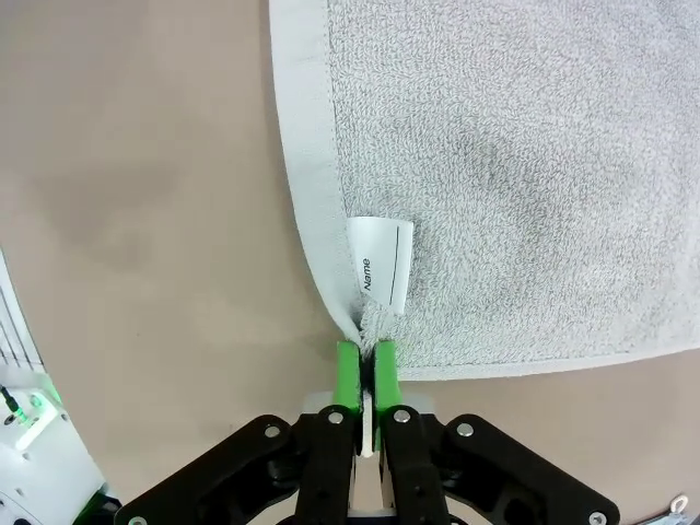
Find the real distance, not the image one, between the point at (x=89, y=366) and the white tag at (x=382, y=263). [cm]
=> 17 centimeters
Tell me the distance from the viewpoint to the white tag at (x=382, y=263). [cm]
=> 14 centimeters
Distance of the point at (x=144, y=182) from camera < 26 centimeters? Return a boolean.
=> True
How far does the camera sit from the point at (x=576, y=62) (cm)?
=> 11 centimeters
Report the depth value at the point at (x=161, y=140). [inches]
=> 5 inches
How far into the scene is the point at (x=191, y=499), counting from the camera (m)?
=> 0.08 meters
